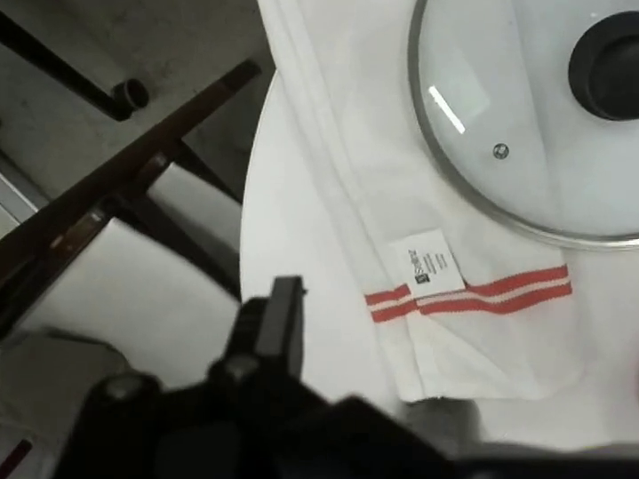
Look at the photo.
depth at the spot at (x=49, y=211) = 0.787 meters
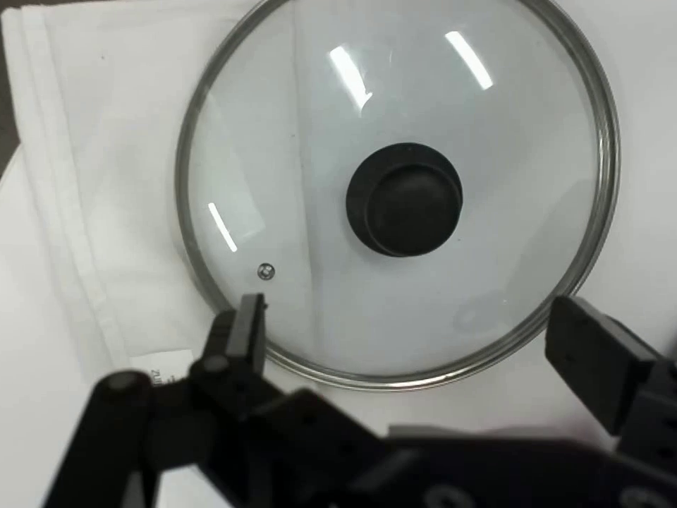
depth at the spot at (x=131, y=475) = 0.082 meters
